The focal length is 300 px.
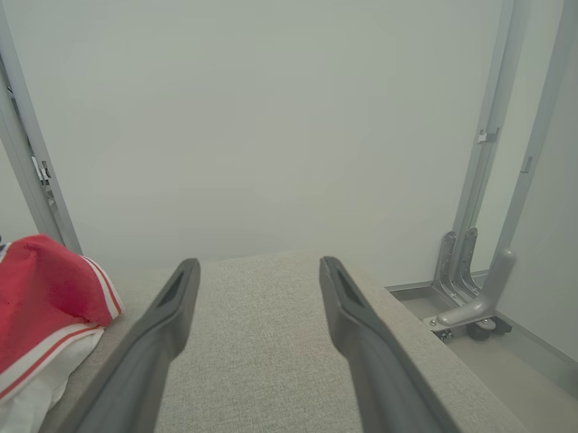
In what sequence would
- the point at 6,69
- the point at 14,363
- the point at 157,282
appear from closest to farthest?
the point at 14,363
the point at 157,282
the point at 6,69

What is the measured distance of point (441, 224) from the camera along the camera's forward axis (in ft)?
2.887

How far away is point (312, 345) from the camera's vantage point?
294mm

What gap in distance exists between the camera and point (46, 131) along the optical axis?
0.527m

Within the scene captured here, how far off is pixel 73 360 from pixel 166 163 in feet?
1.494

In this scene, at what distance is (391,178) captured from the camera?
78.0 cm

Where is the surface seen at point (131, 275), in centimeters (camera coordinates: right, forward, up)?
(-23.7, 42.7, -9.0)

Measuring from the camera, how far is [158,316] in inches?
2.96

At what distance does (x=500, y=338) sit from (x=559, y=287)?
21.3 centimetres

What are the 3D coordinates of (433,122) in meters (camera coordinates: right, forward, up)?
(0.345, 0.754, 0.225)

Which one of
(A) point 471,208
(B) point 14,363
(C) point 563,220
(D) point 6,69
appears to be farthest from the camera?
(A) point 471,208

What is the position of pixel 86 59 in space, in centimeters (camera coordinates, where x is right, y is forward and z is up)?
(-37.5, 50.6, 29.4)

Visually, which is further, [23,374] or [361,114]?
[361,114]

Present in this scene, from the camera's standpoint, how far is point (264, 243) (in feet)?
2.469

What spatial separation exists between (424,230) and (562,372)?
41.2cm

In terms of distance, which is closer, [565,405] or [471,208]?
[565,405]

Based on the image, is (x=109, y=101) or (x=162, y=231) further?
(x=162, y=231)

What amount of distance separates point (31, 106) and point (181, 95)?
0.934 ft

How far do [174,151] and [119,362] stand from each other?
0.612 metres

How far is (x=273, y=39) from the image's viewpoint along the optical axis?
588 mm

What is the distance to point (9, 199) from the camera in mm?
538

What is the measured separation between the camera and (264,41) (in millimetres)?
585

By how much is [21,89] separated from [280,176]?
54.1cm
